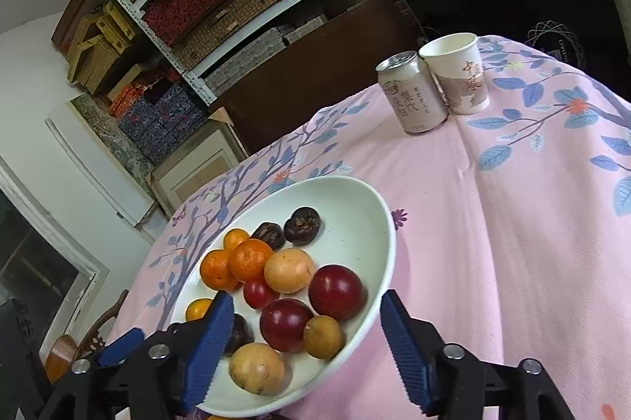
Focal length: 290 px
Input: To protect a centred gripper from the white paper cup, on which side should a bumper pad go, right or left?
Output: Right.
Input: If the white paper cup must end up exactly halfway across the photo, which way does it travel, right or left?
Output: Left.
Input: Cropping in from just one edge, from which edge, bottom or top, would the white paper cup survive longer than the dark wrinkled fruit seen at (302, 227)?
Output: Bottom.
